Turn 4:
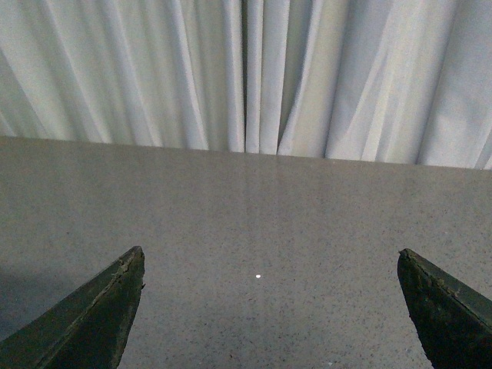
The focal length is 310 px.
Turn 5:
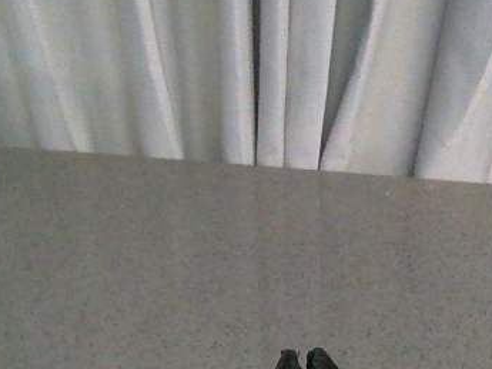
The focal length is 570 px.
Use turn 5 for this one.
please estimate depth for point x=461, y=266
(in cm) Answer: 47.1
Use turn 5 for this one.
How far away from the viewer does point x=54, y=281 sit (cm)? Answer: 48.1
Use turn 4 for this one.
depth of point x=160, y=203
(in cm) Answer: 53.6
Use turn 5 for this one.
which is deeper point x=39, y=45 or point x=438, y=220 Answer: point x=39, y=45
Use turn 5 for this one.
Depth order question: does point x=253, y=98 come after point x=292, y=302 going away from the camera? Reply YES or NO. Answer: YES.
